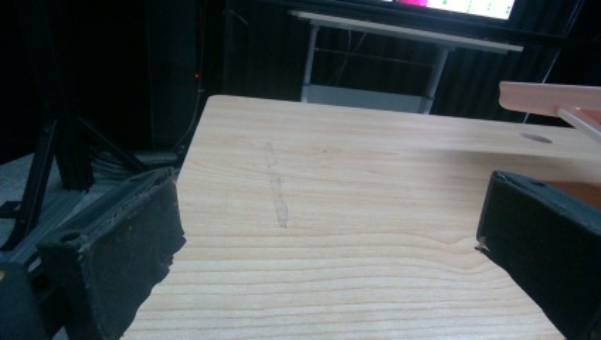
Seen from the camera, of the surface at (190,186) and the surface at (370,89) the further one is the surface at (370,89).
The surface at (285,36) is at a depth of 1.166 m.
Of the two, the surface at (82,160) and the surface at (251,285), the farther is the surface at (82,160).
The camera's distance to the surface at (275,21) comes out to 1.143 m.
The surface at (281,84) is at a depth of 1.244 m.
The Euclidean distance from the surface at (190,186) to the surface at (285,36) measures 1.052 m.
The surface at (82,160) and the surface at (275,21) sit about 0.817 m from each other.
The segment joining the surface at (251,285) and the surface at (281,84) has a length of 1.150 m.
